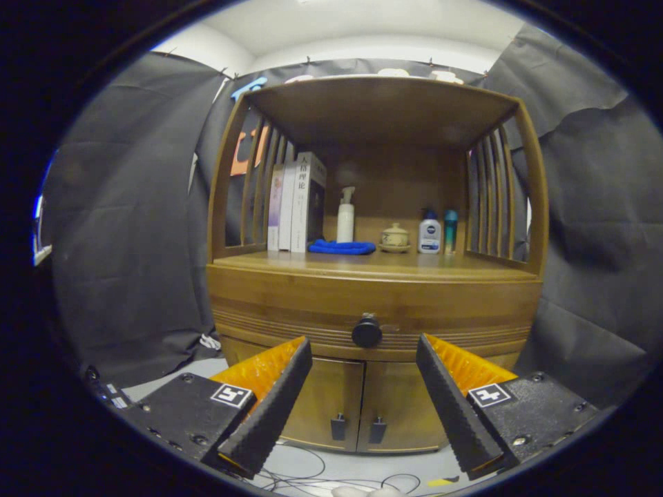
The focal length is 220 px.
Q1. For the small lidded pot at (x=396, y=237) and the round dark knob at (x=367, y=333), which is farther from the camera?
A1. The small lidded pot.

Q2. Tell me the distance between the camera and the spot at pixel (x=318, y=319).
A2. About 11.7 in.

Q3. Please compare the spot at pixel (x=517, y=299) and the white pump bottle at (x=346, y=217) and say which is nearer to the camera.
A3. The spot at pixel (x=517, y=299).

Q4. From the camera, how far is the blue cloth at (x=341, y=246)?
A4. About 19.6 in.

